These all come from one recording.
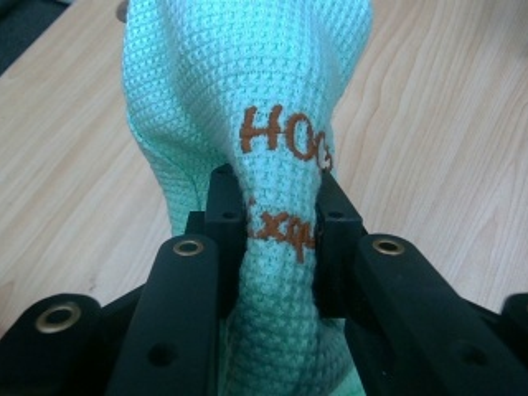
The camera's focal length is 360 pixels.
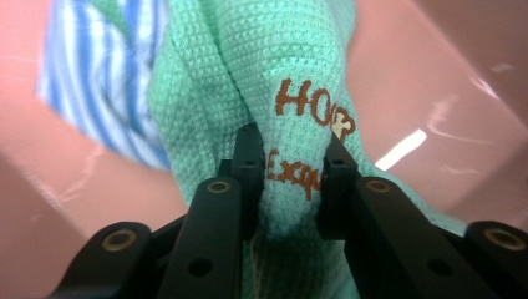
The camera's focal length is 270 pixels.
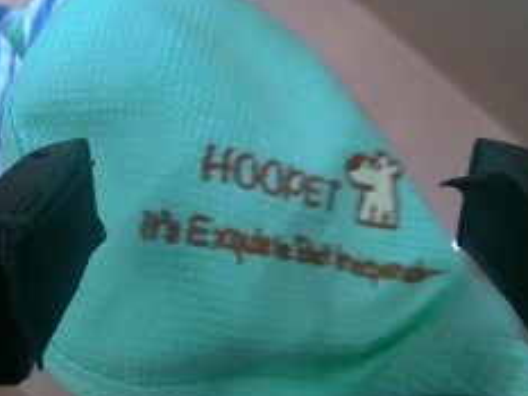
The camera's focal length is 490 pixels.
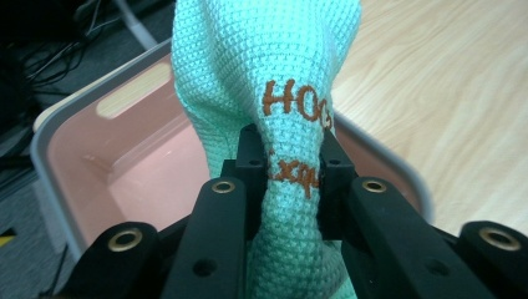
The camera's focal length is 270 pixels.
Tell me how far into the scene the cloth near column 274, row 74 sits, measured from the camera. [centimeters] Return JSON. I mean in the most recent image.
{"estimate_cm": 8.5}
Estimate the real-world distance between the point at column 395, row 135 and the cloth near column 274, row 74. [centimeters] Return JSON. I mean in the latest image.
{"estimate_cm": 23.9}
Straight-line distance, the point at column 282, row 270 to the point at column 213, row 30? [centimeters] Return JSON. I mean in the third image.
{"estimate_cm": 6.7}
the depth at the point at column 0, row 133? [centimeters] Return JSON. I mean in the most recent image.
{"estimate_cm": 120.7}
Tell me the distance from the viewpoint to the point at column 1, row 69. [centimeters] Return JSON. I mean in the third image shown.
{"estimate_cm": 14.9}
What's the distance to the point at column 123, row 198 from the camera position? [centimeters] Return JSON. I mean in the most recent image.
{"estimate_cm": 27.9}
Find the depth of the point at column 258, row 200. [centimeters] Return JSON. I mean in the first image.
{"estimate_cm": 8.1}
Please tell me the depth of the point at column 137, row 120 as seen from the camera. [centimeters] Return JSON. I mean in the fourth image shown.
{"estimate_cm": 29.1}
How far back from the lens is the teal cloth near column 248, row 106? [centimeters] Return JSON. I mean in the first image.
{"estimate_cm": 8.5}
